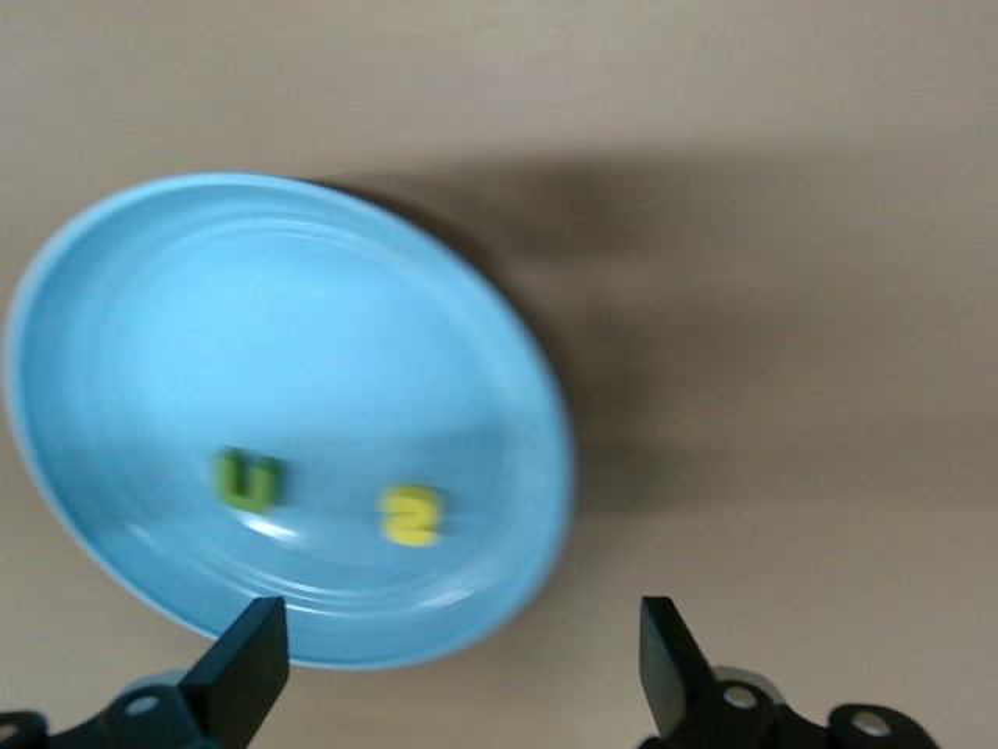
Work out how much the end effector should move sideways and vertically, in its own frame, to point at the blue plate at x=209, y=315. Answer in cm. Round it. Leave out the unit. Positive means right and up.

-9, 8

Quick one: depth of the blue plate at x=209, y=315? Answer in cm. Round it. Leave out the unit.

21

